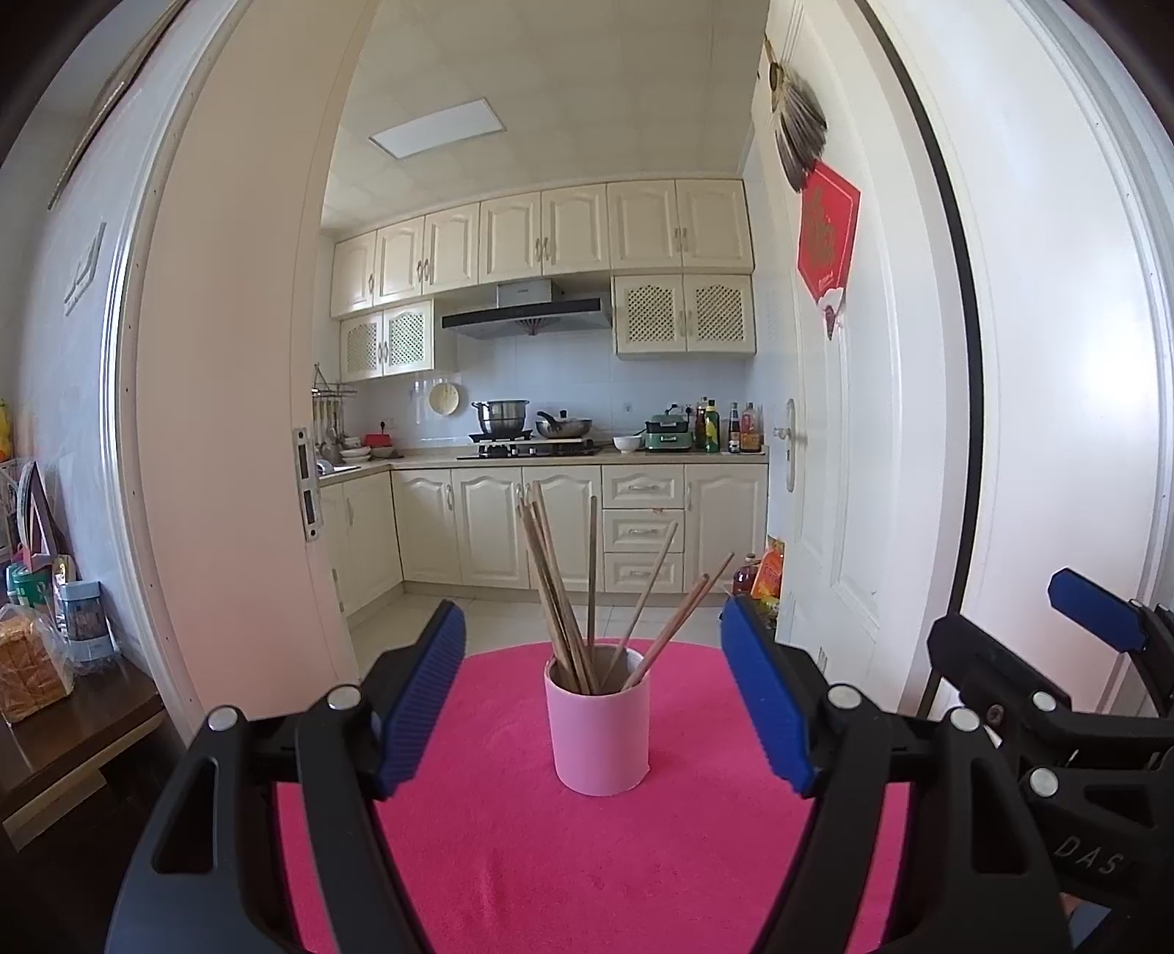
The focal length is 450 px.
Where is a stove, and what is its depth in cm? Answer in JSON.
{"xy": [491, 448], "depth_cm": 247.2}
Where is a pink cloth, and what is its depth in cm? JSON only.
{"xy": [515, 862], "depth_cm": 23.4}
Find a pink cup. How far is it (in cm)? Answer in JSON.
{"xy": [596, 733], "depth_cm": 29.3}
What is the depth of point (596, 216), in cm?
211.0
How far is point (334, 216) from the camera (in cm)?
205.3
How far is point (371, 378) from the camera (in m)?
2.638
